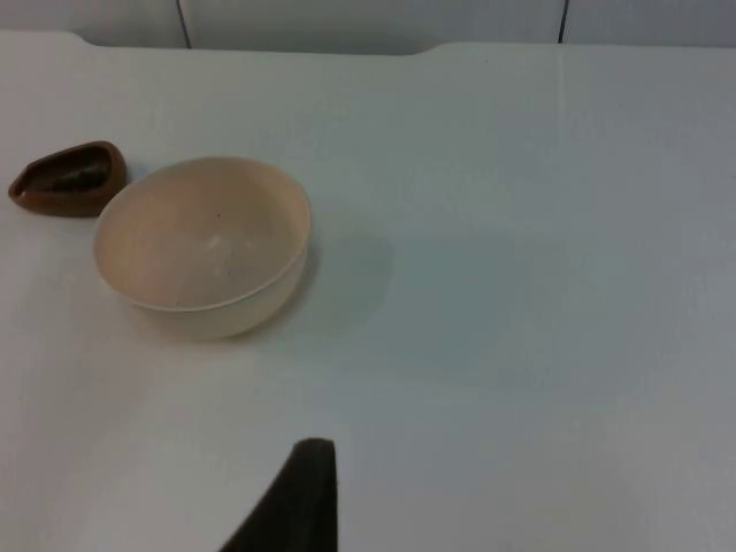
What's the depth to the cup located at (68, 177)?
approx. 59.1 cm
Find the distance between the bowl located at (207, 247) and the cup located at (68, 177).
approx. 15.6 cm
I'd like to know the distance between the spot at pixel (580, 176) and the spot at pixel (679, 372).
approx. 19.8 cm
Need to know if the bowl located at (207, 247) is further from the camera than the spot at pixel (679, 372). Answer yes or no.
yes
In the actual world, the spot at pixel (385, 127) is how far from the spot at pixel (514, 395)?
approx. 30.2 cm
